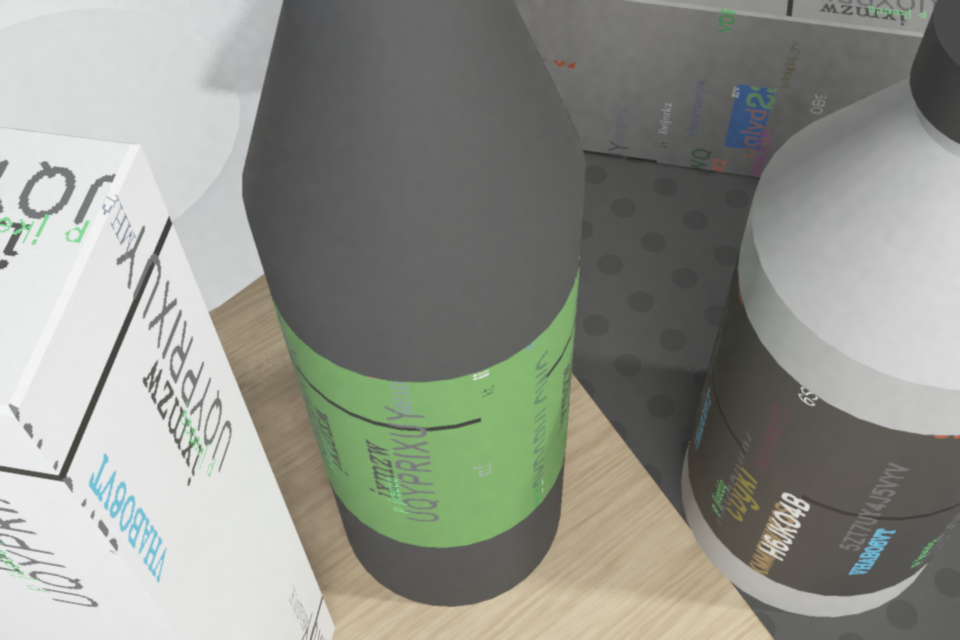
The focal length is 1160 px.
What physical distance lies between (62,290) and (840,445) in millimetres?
153

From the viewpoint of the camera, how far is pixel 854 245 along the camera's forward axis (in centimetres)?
19.9

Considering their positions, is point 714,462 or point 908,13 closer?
point 714,462

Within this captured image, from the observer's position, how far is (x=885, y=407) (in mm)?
210

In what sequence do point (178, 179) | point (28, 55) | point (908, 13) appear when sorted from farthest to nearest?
point (28, 55) → point (178, 179) → point (908, 13)

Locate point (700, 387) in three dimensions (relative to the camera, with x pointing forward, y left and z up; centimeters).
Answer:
(33.4, -6.4, -1.9)

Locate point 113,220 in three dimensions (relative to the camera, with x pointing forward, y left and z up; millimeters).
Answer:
(140, 44, 12)

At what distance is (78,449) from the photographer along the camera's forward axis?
0.458ft

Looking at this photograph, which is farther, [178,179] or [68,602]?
[178,179]

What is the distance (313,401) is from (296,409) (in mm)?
104

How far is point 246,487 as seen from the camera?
0.681 feet

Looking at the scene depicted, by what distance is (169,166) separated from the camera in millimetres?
381

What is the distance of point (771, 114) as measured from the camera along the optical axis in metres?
0.35

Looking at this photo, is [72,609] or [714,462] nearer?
[72,609]

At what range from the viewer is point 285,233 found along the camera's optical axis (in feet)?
0.61

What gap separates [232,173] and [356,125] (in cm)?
21.9

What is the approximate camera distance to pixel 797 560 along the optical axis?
0.27 metres

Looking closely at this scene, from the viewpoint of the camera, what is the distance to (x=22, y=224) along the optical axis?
0.14 meters

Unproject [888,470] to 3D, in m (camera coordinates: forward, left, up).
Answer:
(0.227, -0.080, -0.030)

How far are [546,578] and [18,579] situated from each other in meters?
0.16

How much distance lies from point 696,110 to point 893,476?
0.16 metres

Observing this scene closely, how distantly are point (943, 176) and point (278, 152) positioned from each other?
10.7 centimetres

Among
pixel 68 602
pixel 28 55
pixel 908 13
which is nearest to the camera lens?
pixel 68 602
